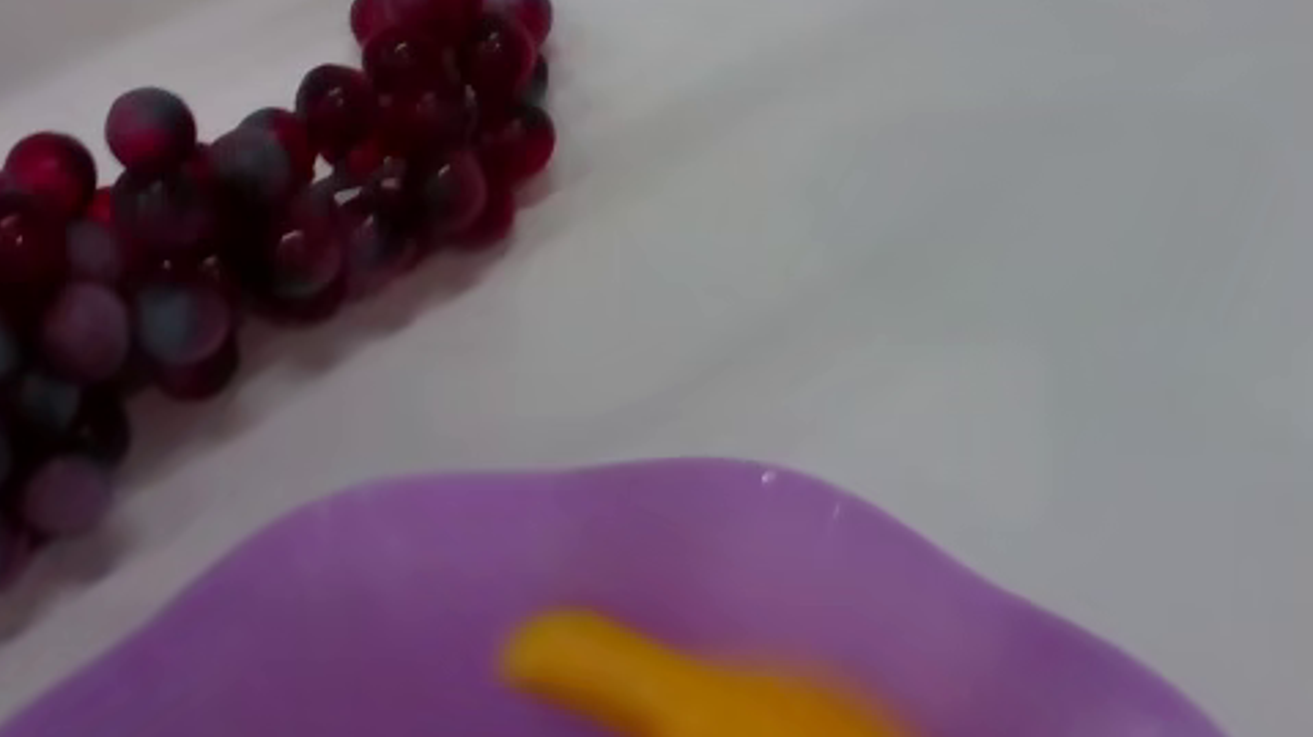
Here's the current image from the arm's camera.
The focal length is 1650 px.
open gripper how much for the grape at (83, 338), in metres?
approximately 0.015m
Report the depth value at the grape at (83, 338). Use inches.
approximately 11.6in
